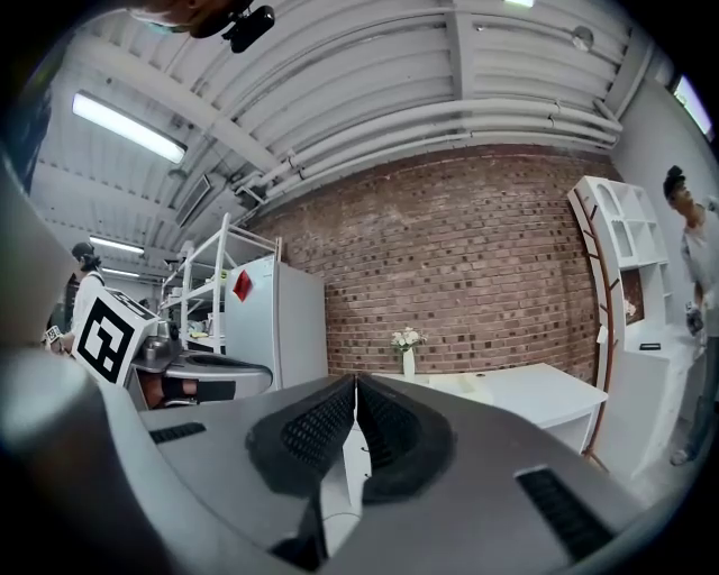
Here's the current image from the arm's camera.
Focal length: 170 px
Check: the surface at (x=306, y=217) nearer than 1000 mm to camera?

Nope.

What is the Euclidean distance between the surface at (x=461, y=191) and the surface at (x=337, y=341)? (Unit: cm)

152.0 cm.

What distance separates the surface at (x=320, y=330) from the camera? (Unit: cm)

121.9 cm.

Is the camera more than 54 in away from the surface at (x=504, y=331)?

Nope.

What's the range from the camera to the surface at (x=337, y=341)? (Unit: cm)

130.8 cm.

